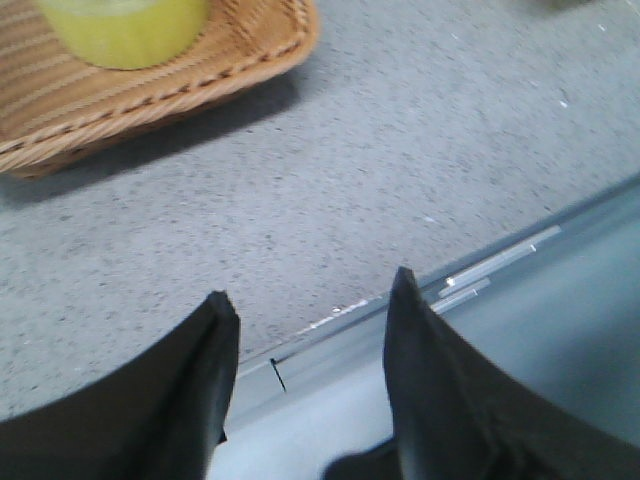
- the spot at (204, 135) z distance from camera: 33.5 cm
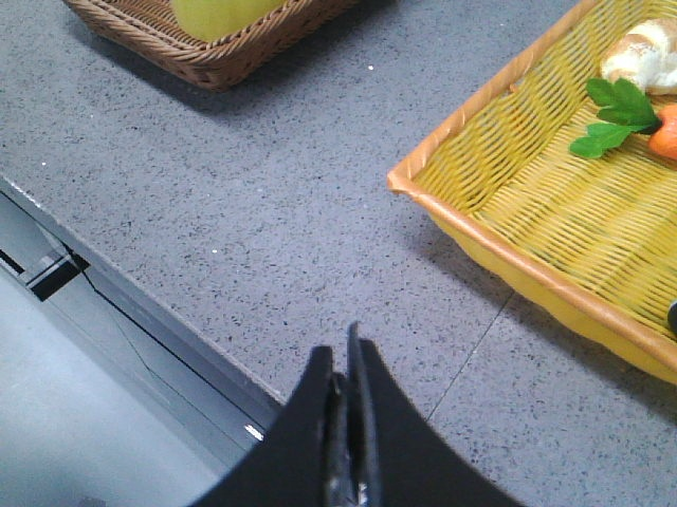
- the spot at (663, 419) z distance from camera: 29.5 cm
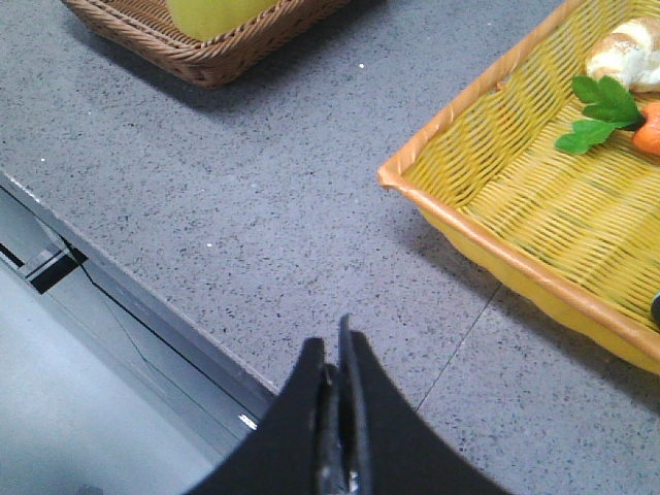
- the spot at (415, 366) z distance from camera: 30.8 cm
